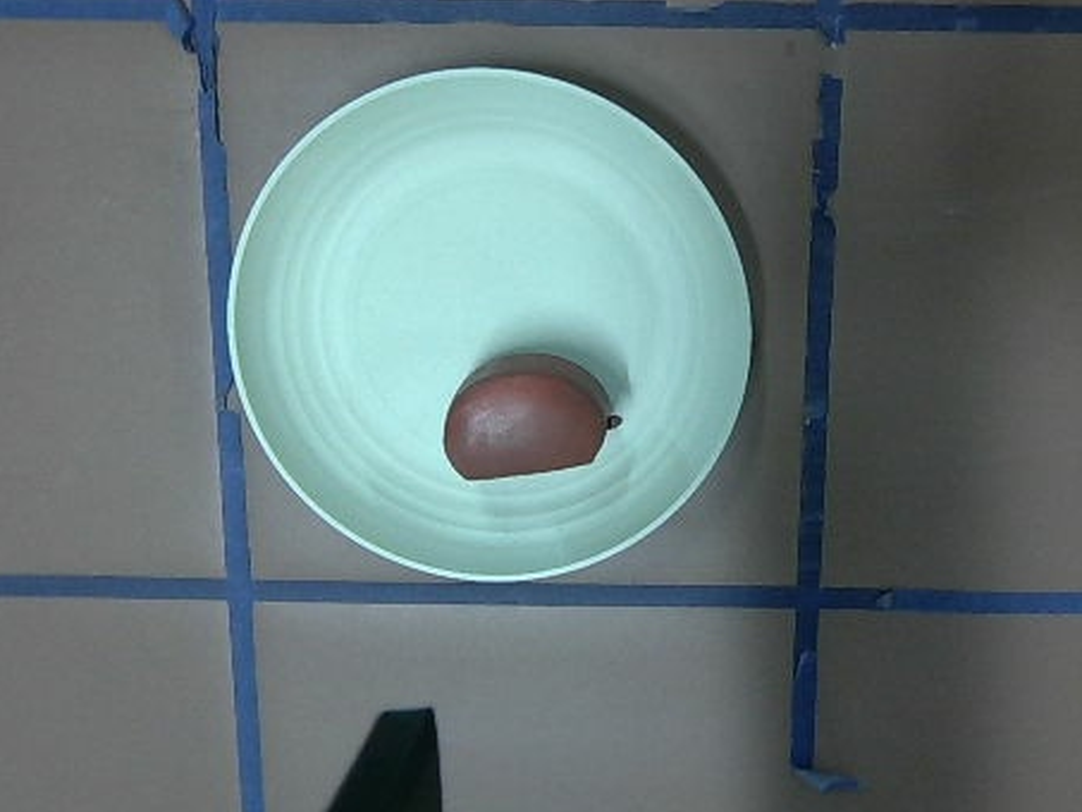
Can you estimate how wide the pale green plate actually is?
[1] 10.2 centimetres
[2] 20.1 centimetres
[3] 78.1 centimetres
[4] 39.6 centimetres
[2]
